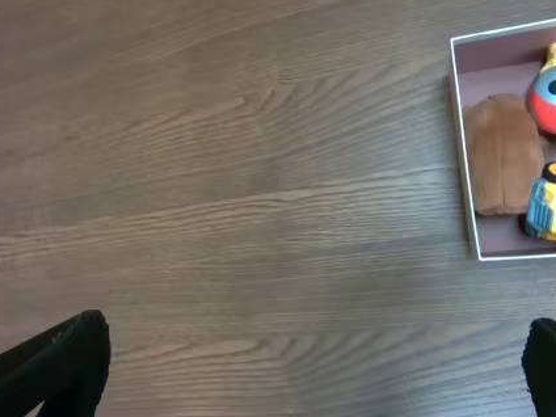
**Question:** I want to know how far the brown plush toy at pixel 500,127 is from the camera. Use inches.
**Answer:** 14.0 in

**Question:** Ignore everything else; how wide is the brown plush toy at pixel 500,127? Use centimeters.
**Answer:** 5.7 cm

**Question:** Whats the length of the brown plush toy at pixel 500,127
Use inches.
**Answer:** 4.1 in

